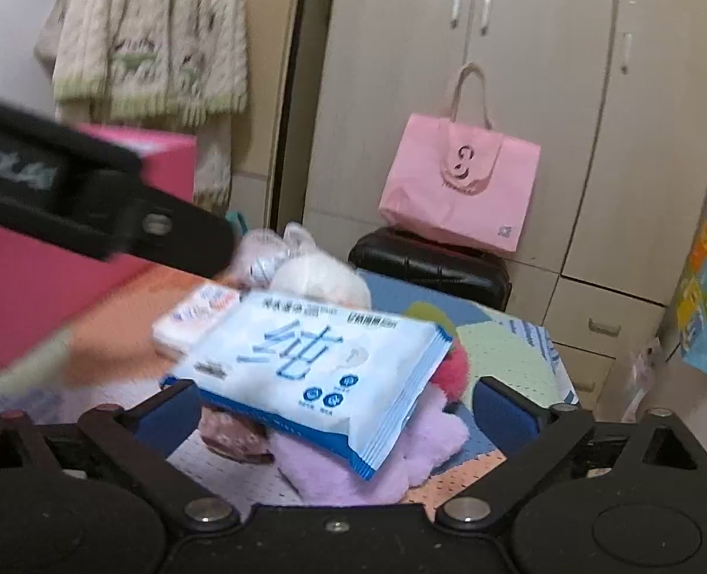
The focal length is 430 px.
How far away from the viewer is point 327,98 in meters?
1.05

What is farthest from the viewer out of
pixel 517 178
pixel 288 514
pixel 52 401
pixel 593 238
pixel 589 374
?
pixel 589 374

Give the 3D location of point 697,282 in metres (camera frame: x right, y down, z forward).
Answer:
(0.679, -0.010, 0.673)

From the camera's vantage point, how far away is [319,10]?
1167mm

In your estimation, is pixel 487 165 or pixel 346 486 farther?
pixel 487 165

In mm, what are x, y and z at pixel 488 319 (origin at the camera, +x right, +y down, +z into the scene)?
(128, 31, 405)

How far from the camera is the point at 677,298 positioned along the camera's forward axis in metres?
0.76

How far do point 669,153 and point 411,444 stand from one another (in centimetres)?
104.6

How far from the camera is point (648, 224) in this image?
2.972 ft

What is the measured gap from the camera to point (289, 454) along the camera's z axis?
184 mm

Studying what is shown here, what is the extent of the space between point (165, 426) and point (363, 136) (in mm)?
1039

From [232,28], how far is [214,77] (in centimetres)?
15.0

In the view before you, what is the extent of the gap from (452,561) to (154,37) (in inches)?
44.68

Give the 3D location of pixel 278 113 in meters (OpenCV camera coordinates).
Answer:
(-0.219, -0.515, 1.224)

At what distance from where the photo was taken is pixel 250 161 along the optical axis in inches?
51.16

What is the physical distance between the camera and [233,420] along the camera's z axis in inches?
7.91

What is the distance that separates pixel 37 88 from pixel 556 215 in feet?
5.50

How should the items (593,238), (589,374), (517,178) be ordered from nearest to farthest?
(517,178) → (593,238) → (589,374)

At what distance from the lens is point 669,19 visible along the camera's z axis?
702 millimetres

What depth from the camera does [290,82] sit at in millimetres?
840

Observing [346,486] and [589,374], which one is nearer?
[346,486]

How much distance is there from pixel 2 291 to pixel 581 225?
1092mm
